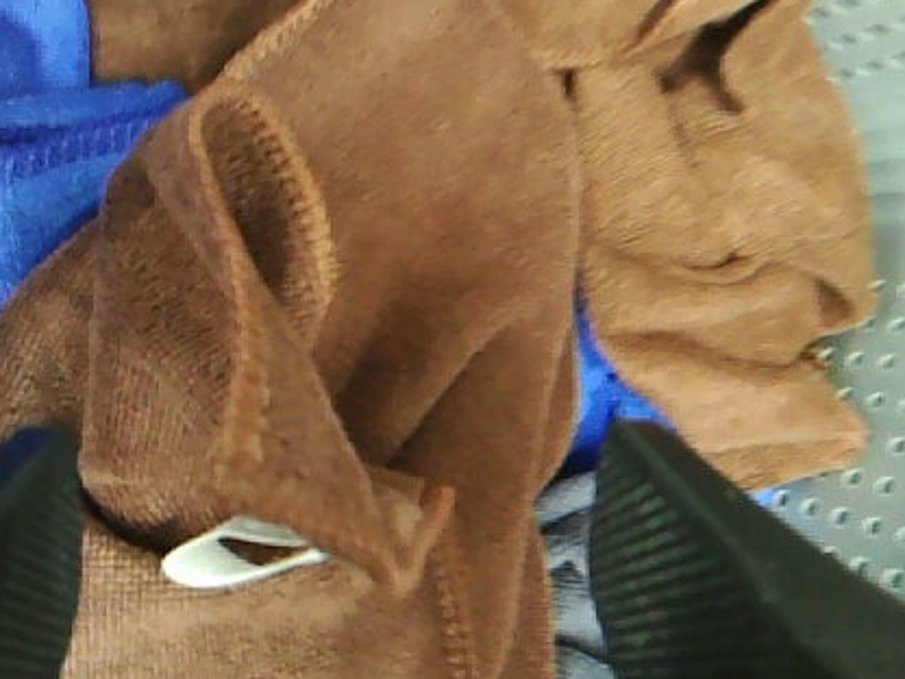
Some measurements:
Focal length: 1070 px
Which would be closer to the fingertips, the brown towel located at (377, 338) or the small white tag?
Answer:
The small white tag.
